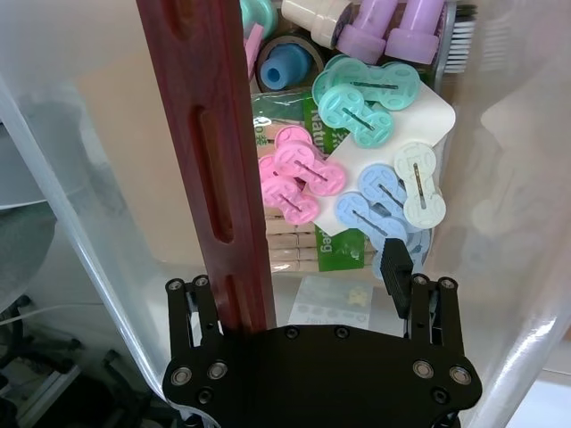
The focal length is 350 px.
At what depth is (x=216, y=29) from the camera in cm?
7.5

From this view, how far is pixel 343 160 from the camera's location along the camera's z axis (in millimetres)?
221

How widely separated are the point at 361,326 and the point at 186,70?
0.761 ft

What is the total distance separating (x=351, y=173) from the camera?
226 millimetres

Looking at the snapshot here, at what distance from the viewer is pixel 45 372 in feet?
7.01

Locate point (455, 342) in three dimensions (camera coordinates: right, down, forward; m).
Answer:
(0.063, 0.047, 0.127)

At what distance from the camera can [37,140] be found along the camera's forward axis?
0.433 ft

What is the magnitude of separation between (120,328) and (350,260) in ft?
0.55

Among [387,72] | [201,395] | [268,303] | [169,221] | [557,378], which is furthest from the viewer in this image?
[169,221]

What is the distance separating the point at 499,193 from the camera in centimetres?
22.9

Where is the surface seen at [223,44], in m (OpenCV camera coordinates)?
(-0.013, -0.037, 0.076)

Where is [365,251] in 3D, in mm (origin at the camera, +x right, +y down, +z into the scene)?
(62, 28, 269)

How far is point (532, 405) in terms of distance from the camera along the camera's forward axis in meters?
0.30

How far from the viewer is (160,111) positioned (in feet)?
0.96

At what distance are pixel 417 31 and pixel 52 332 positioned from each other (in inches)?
98.75

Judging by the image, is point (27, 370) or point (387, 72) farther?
point (27, 370)

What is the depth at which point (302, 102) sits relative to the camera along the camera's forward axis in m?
0.22

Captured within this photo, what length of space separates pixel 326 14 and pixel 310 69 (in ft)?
0.11

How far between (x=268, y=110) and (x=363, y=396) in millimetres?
176

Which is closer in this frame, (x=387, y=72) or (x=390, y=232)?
(x=387, y=72)

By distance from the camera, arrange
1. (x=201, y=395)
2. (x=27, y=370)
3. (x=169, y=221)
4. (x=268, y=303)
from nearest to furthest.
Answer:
(x=201, y=395), (x=268, y=303), (x=169, y=221), (x=27, y=370)

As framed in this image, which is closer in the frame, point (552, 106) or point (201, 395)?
point (201, 395)

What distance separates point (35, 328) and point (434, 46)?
103.24 inches
